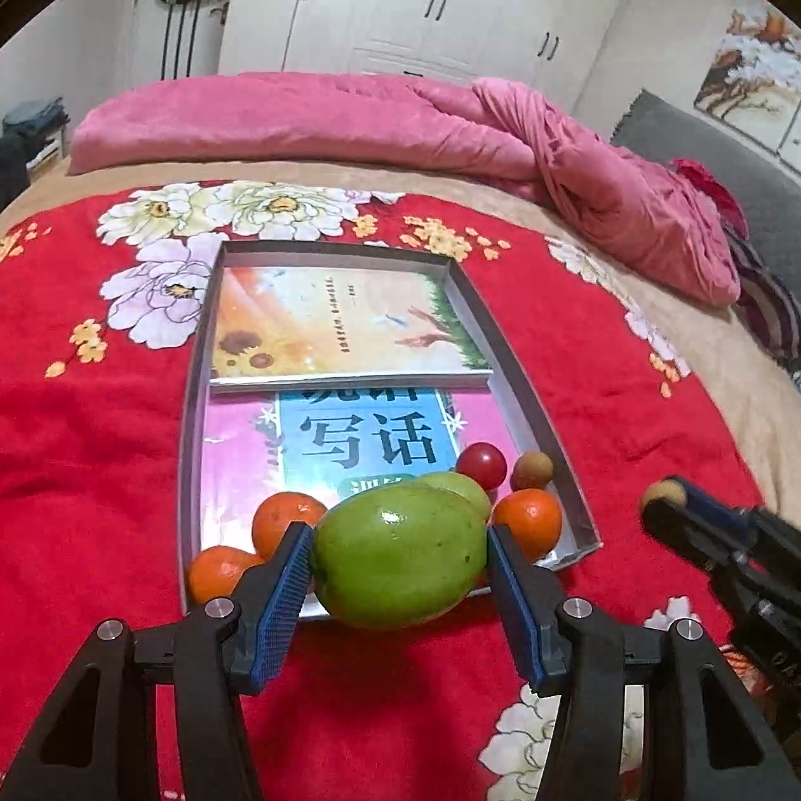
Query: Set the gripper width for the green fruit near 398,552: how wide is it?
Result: 0.049 metres
